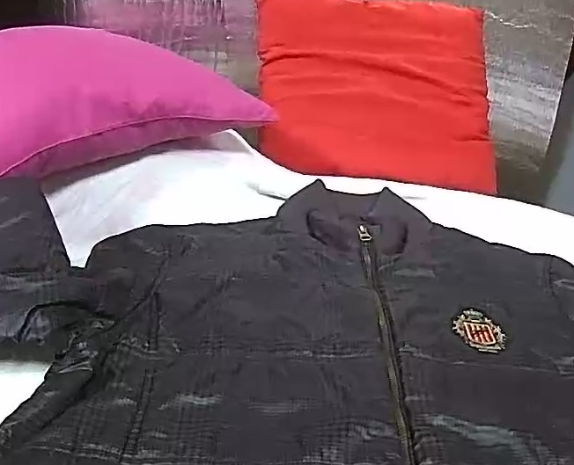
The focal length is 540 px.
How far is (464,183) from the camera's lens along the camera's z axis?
84.0 centimetres

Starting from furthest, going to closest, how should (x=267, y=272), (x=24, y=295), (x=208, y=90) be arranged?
(x=208, y=90), (x=267, y=272), (x=24, y=295)

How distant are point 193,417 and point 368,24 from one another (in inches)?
30.93

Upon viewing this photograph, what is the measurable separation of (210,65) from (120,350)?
2.524 feet

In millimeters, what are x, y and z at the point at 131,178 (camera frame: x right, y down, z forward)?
(-168, -63, 580)

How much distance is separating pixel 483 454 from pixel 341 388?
0.347ft

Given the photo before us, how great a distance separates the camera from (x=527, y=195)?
1.098 m

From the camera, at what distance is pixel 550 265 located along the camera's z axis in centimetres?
53.3

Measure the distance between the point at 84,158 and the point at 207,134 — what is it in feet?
0.487

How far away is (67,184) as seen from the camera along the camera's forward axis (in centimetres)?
56.1

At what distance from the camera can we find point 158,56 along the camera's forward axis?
593 mm

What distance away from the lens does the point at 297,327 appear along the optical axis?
40.9cm

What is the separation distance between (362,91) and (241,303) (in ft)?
1.752

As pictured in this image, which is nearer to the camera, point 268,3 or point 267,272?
point 267,272

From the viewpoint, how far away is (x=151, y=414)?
31.5 centimetres

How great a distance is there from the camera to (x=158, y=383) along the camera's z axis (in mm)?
341

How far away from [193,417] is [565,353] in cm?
31.2

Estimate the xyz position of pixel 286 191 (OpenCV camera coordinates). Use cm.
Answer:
(0.0, -5.2, 67.5)

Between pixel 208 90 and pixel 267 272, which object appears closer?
pixel 267 272

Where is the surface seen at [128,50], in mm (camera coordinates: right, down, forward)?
(-171, -218, 583)

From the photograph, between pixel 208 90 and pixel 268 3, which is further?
pixel 268 3

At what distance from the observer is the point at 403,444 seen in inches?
12.03

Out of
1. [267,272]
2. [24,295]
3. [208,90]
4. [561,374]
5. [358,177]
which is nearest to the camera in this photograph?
[24,295]
